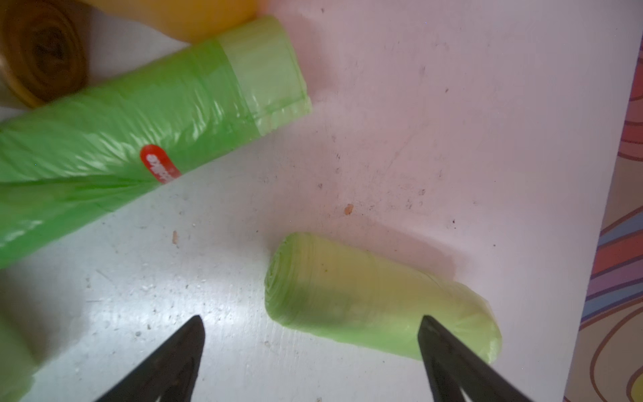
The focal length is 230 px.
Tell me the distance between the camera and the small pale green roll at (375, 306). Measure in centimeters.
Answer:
12.6cm.
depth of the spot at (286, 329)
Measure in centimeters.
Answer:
15.7cm.
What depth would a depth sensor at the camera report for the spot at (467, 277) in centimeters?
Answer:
20.3cm.
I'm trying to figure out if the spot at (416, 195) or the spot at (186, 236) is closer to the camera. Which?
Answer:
The spot at (186, 236).
